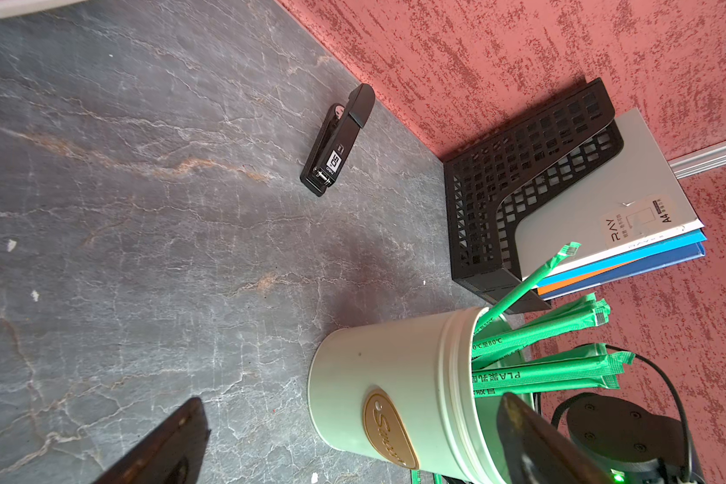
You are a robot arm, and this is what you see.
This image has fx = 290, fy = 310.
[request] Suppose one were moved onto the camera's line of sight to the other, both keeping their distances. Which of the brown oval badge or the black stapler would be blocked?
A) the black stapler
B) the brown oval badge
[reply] A) the black stapler
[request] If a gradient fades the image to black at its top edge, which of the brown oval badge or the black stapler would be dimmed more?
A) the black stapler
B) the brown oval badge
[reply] A) the black stapler
